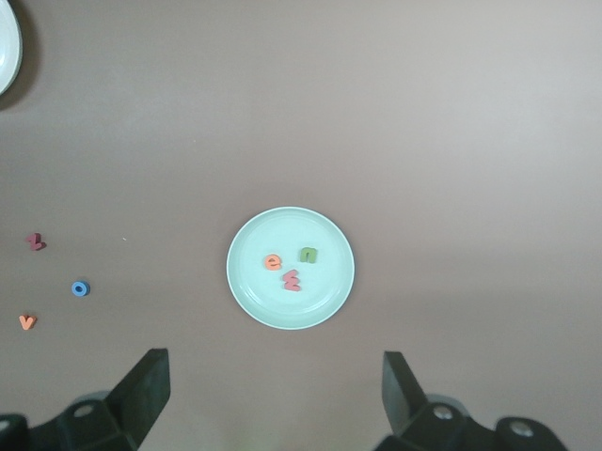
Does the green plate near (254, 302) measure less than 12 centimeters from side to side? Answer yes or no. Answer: No.
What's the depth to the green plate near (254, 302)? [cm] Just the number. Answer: 58.9
